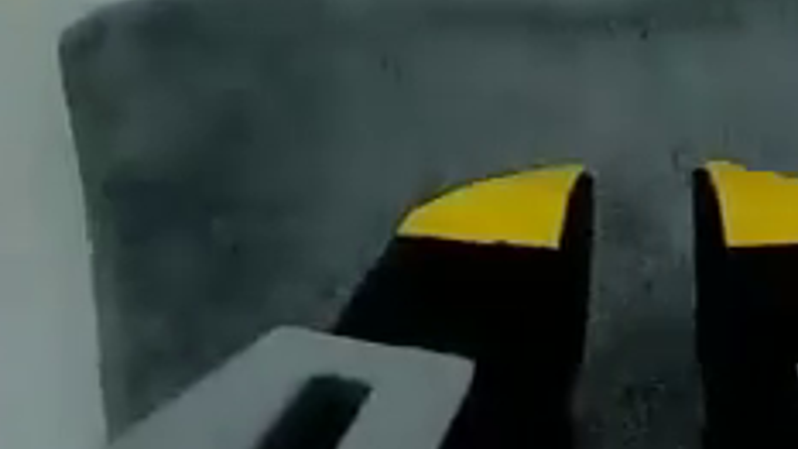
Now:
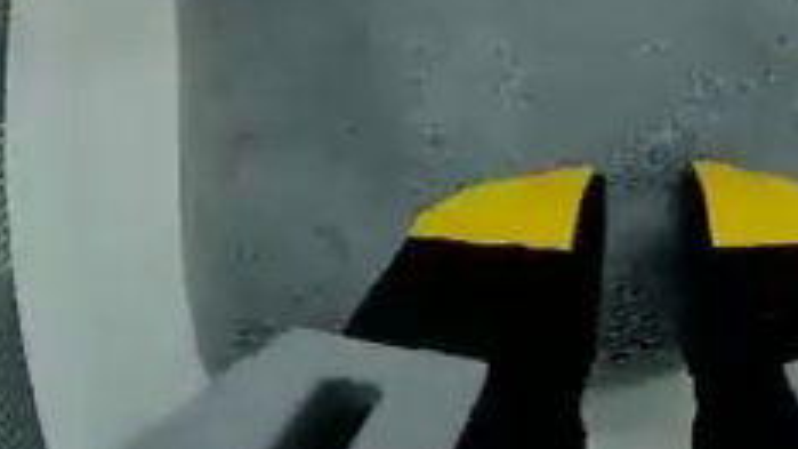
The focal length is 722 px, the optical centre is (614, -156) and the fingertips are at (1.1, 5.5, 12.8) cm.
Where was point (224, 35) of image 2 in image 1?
[138, 249]
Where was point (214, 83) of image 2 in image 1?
[129, 300]
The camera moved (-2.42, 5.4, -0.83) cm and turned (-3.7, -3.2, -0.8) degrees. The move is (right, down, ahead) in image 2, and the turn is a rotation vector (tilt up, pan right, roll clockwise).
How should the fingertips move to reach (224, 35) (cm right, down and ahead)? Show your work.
In image 1: (138, 249)
Lens distortion: too large to triangulate
Depth ≈ 16.3 cm
Right of the camera ≈ -10.2 cm
Down from the camera ≈ 5.0 cm
Offset = (right, down, depth) − fingertips = (-10.2, 5.0, 16.3) − (1.1, 5.5, 12.8) = (-11.3, -0.5, 3.5) cm
Between the fingers? no
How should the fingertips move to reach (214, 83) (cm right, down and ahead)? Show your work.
In image 1: (129, 300)
Lens distortion: too large to triangulate
Depth ≈ 15.4 cm
Right of the camera ≈ -10.1 cm
Down from the camera ≈ 6.0 cm
Offset = (right, down, depth) − fingertips = (-10.1, 6.0, 15.4) − (1.1, 5.5, 12.8) = (-11.2, 0.5, 2.6) cm
Between the fingers? no
